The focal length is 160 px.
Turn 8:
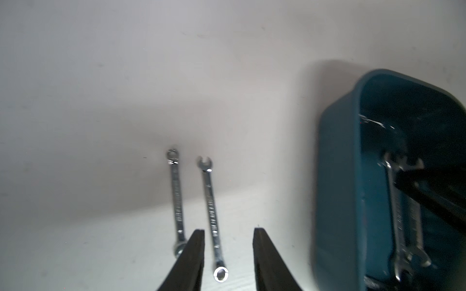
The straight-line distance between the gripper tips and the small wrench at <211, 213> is 7.4cm.
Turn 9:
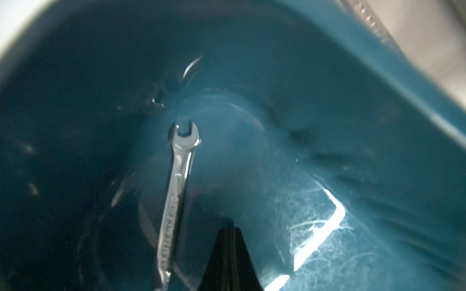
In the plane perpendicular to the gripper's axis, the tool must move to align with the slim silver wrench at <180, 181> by 3.0cm to the left and 2.6cm up.
